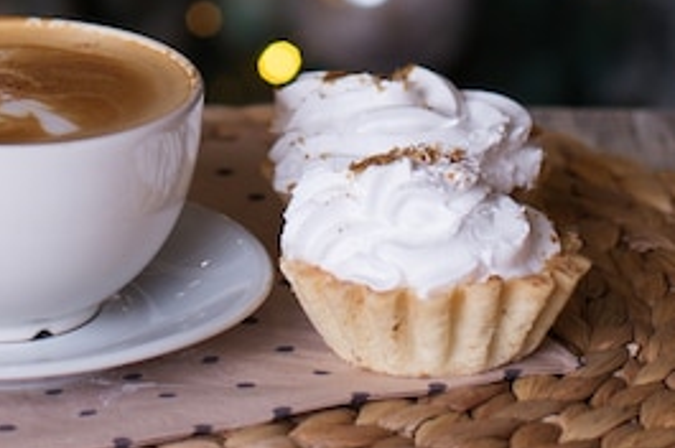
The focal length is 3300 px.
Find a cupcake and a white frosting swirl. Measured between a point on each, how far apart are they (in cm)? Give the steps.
Cupcake: pixel (424, 263), depth ≈ 86.9 cm
White frosting swirl: pixel (411, 222), depth ≈ 87.2 cm
Offset in the image plane ≈ 1.1 cm
Depth offset = 87.2 - 86.9 = 0.3 cm
Straight-line distance = sqrt(offset in the image plane^2 + depth offset^2) = sqrt(1.1^2 + 0.3^2) = 1.1 cm
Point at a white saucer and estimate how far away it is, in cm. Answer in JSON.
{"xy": [115, 337], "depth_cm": 89.6}
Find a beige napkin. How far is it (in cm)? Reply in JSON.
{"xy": [70, 408], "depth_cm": 86.7}
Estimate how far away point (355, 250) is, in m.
0.876
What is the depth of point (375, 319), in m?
0.870
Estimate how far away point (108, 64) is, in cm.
94.2
